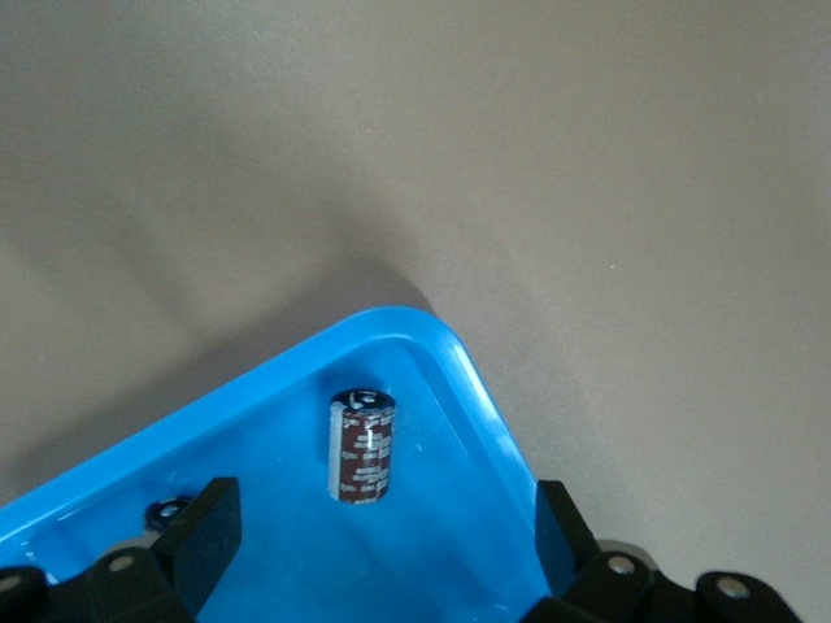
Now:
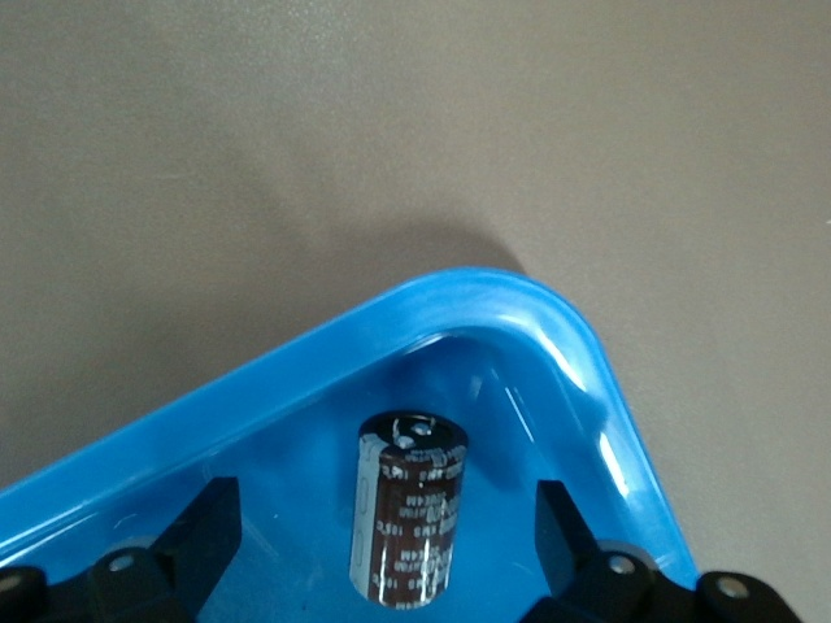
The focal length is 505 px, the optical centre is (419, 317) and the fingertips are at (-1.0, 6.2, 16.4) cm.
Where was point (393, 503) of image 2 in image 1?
[350, 440]
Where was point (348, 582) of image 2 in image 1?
[326, 492]
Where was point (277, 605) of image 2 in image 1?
[282, 518]
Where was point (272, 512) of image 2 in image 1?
[274, 456]
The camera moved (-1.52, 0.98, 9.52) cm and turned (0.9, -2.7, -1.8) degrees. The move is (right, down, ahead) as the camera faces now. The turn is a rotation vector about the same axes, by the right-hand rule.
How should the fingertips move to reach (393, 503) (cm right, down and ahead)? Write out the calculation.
Match in image 1: (350, 440)
Lens distortion: small
Corrected for the turn = (350, 440) rotated by (-0.9, 2.7, 1.8) degrees = (370, 446)
Shift in y = 446 - 503 = -57 px
Pixels from centre = 446 - 317 = 129 px
Depth = (focal length * move down - pixels from centre * move ahead) / shift = (505 * 0.98 - 129 * 9.52) / (-57) = (494.9 - 1228.08) / (-57) = -733.18 / (-57) = 12.9 cm
Right of the camera = (x - centre x) * depth / focal length = (393 - 419) * 12.9 / 505 = -0.7 cm
Down from the camera = (y - centre y) * depth / focal length = (503 - 317) * 12.9 / 505 = 4.8 cm
From the fingertips = (right, down, depth) - fingertips = (-0.7, 4.8, 12.9) - (-1.0, 6.2, 16.4) = (0.3, -1.4, -3.5) cm
Between the fingers? maybe
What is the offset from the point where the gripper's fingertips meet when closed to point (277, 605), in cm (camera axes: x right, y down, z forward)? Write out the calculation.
Match in image 1: (282, 518)
Lens distortion: small
Corrected for the turn = (282, 518) rotated by (-0.9, 2.7, 1.8) degrees = (300, 521)
Shift in y = 521 - 605 = -84 px
Pixels from centre = 521 - 317 = 204 px
Depth = (focal length * move down - pixels from centre * move ahead) / shift = (505 * 0.98 - 204 * 9.52) / (-84) = (494.9 - 1942.08) / (-84) = -1447.18 / (-84) = 17.2 cm
Right of the camera ≈ -4.9 cm
Down from the camera ≈ 10.0 cm
From the fingertips = (right, down, depth) - fingertips = (-4.9, 10.0, 17.2) - (-1.0, 6.2, 16.4) = (-3.9, 3.8, 0.8) cm
Between the fingers? no
